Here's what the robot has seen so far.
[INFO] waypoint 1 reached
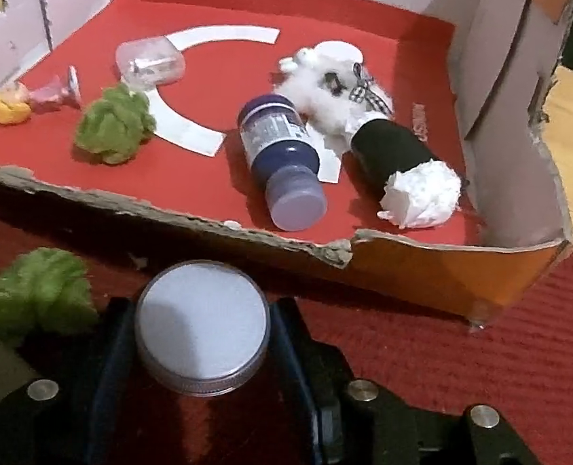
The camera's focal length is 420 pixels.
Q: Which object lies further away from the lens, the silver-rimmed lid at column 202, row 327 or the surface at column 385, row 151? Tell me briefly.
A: That's the surface at column 385, row 151.
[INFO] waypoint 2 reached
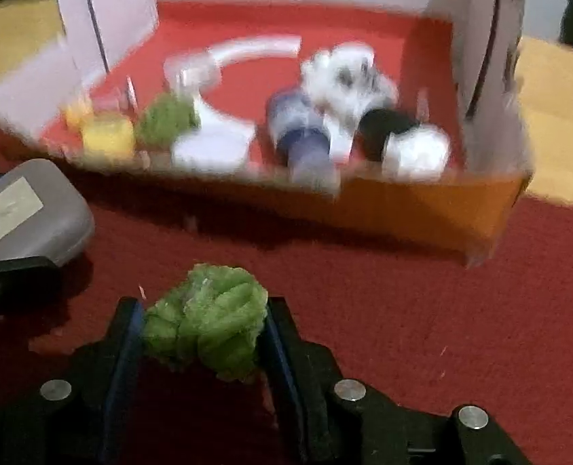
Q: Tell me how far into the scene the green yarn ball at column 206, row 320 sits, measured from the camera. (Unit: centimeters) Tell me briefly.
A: I'd estimate 10.3 centimeters.
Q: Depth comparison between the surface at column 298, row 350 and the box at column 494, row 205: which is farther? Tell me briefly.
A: The box at column 494, row 205 is more distant.
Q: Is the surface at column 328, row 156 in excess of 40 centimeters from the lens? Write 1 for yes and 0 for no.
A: 0
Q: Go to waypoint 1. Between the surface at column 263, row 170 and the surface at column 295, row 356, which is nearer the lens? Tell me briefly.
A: Going with the surface at column 295, row 356.
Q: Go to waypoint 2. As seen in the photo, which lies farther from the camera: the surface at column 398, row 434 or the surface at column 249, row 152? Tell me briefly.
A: Looks like the surface at column 249, row 152.
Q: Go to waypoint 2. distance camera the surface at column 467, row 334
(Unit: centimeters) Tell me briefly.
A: Roughly 16.1 centimeters from the viewpoint.
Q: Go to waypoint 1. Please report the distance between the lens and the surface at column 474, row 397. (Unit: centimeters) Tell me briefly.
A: Close to 13.7 centimeters.
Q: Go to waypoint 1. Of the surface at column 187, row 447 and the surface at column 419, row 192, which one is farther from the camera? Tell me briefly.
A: It's the surface at column 419, row 192.
